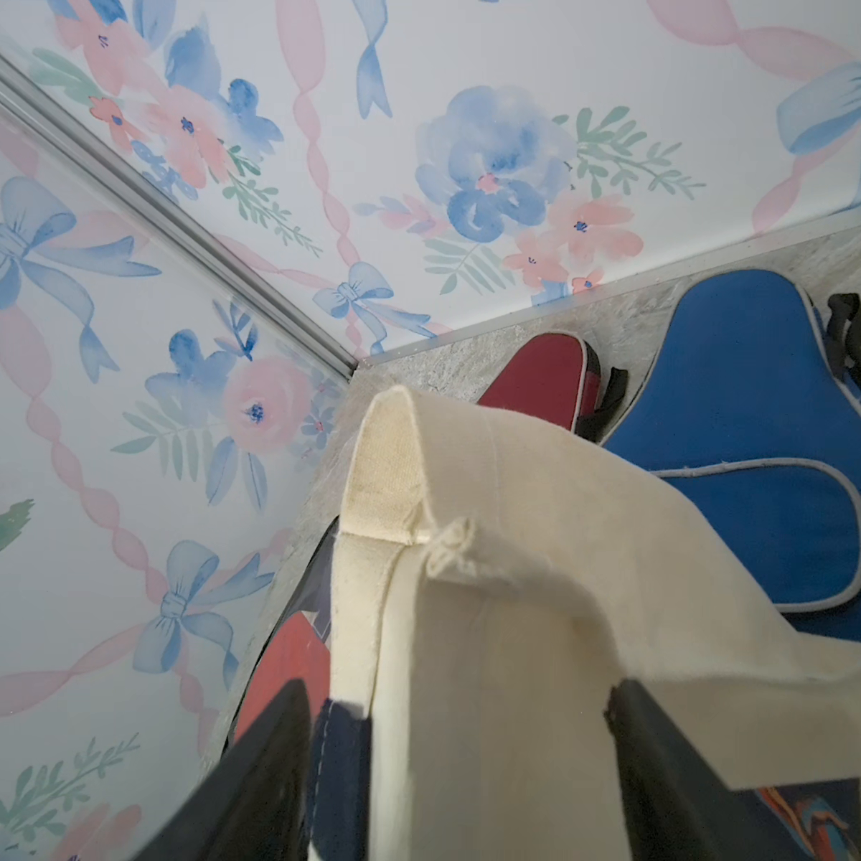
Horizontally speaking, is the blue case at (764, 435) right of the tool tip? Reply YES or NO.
YES
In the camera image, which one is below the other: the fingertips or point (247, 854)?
point (247, 854)
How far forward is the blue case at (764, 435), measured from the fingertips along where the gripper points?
0.212 m
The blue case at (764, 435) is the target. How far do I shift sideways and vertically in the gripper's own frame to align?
0.181 m right; 0.051 m down
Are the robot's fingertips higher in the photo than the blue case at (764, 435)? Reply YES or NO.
NO
